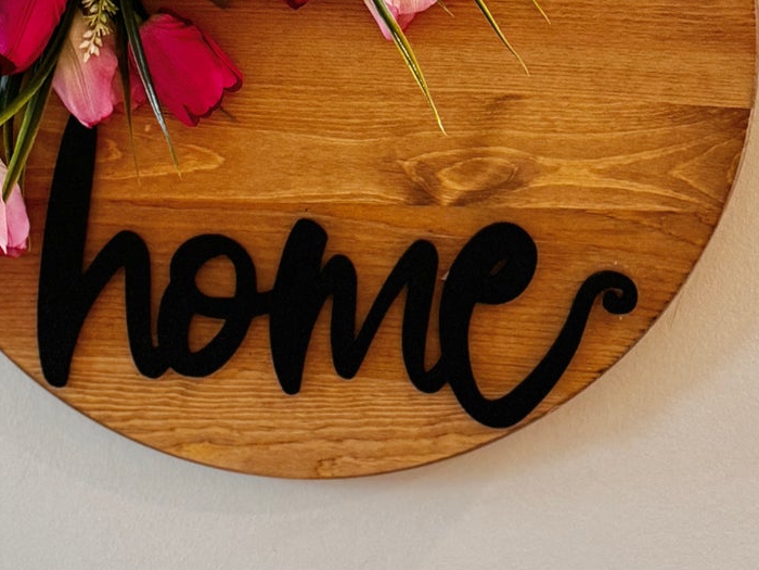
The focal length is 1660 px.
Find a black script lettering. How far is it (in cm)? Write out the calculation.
Location: (298, 299)
Edge pixels: (39, 269), (632, 311)
Size in the image = sqrt((632 - 39)^2 + (311 - 269)^2) = 594 px
Actual size: about 25.0 cm
Distance = focal length * actual size / size in the image = 1660 * 25.0 / 594 = 69.9 cm
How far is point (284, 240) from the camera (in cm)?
70.1
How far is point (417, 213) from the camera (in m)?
0.69
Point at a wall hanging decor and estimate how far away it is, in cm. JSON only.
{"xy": [287, 3], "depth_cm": 68.6}
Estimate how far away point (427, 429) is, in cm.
70.1
